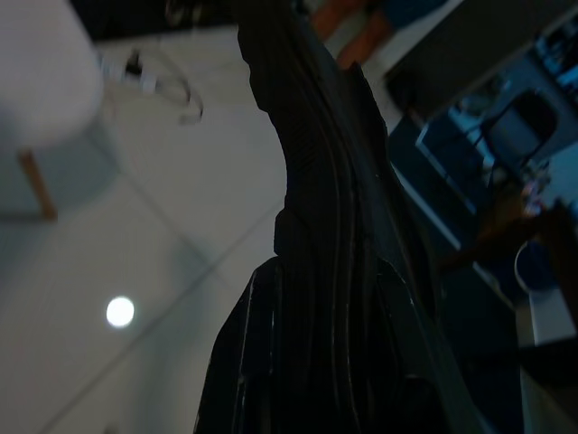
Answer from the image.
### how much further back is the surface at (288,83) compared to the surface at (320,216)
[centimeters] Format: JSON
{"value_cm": 3.4}

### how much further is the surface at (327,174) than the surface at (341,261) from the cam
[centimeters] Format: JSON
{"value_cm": 2.3}

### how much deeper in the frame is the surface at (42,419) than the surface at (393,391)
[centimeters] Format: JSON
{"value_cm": 76.2}

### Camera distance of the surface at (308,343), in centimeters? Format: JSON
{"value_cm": 7.2}

